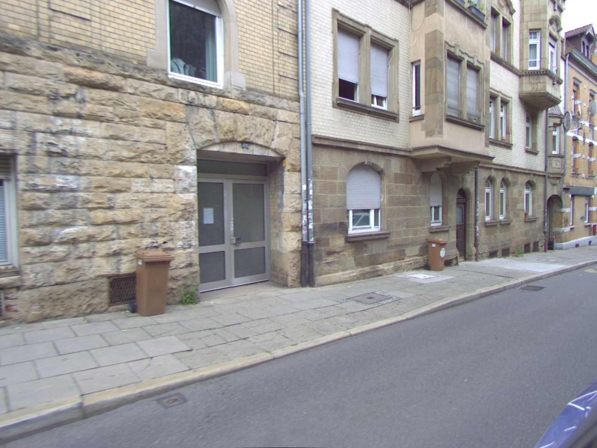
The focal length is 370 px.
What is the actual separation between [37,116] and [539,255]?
1831cm

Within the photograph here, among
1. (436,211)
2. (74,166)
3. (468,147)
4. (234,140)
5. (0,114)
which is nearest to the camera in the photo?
(0,114)

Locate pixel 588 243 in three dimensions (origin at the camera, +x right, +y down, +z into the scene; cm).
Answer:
(1843, 116, 2444)

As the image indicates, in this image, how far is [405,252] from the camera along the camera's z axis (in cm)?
1068

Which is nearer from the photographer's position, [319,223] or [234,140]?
[234,140]

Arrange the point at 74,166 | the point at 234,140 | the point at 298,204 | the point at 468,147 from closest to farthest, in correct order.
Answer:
the point at 74,166
the point at 234,140
the point at 298,204
the point at 468,147

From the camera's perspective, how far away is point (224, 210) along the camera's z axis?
7.55 meters

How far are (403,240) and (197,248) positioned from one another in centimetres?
603

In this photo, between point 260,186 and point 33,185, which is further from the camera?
point 260,186

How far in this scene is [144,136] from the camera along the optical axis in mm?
5733

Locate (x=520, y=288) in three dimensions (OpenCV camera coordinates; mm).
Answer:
(5470, 1516, 9406)

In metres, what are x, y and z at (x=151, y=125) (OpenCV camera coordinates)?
(-2.35, -1.52, 5.81)

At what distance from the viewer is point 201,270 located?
722 cm

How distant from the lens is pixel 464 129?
36.7 ft

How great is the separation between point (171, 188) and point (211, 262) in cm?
186

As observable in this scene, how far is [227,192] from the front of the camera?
7576mm

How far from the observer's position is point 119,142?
18.0ft

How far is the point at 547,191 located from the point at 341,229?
52.0ft

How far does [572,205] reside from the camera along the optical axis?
2238 cm

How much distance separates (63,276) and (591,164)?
2997 cm

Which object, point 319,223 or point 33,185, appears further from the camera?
point 319,223

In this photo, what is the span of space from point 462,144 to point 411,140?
1666mm

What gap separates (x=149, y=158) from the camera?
18.9 feet
